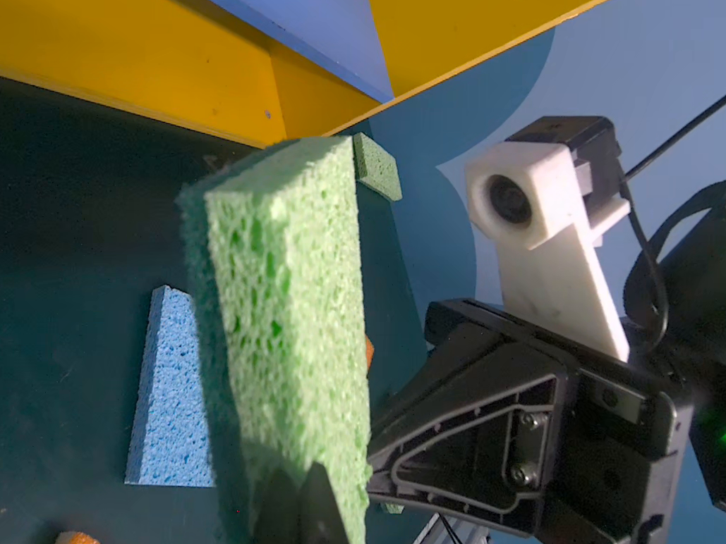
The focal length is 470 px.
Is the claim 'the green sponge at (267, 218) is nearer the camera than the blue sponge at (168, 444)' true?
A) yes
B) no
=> A) yes
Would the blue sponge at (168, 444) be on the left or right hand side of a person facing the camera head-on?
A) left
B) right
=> B) right
